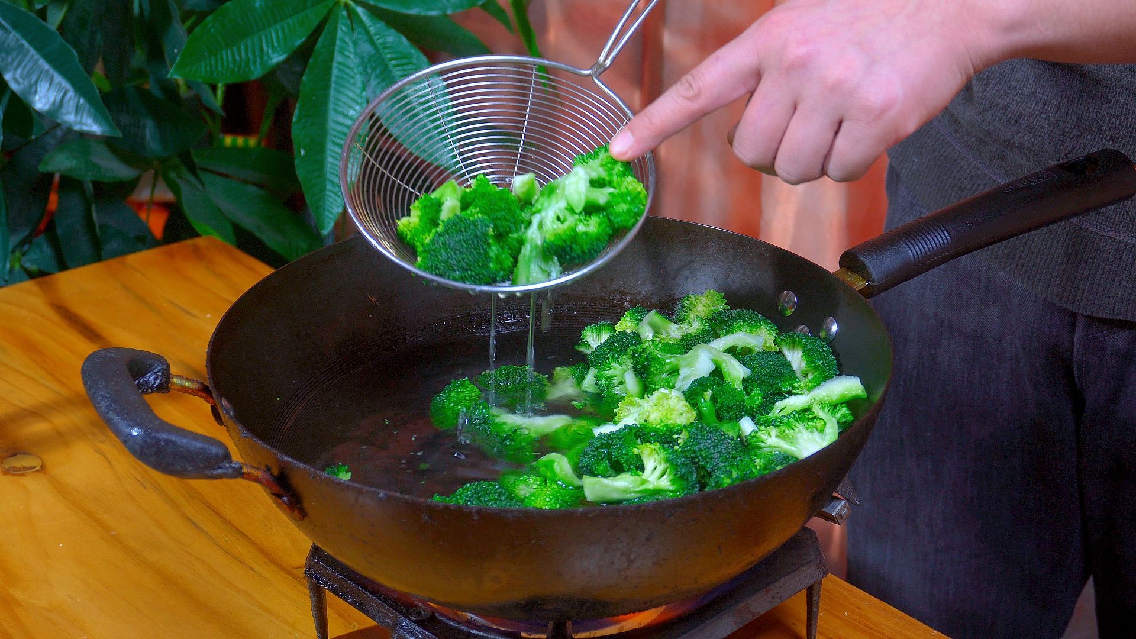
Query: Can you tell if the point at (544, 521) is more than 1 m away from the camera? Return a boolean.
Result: false
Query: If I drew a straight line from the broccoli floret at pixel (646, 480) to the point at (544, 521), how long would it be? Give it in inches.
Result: 4.9 in
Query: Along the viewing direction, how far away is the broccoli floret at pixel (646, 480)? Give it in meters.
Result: 0.636 m
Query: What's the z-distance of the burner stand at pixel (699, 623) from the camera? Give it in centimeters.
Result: 62.5 cm
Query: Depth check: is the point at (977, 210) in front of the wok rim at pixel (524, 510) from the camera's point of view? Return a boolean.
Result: false
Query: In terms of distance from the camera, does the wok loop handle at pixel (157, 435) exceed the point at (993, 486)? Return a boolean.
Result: false
